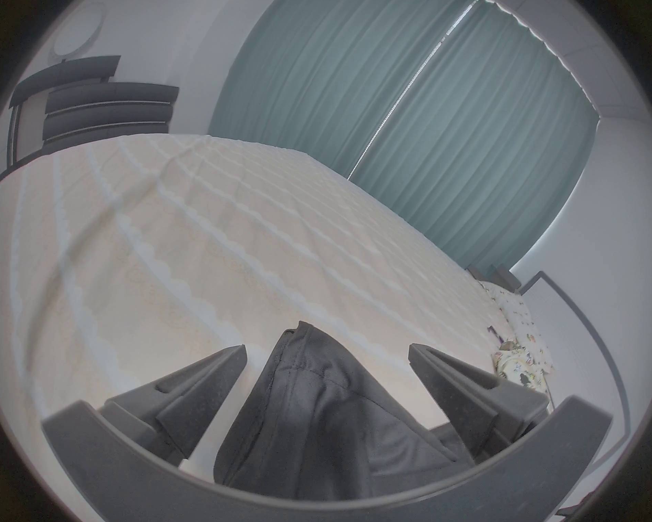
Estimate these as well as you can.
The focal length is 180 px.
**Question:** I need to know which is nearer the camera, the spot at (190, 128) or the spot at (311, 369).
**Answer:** the spot at (311, 369)

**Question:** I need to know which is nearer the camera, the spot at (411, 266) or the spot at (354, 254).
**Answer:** the spot at (354, 254)

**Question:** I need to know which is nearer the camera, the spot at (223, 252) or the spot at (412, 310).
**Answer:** the spot at (223, 252)

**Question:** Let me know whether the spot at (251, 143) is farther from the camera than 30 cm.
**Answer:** yep

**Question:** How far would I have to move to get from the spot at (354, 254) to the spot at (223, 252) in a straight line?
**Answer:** 21.7 cm

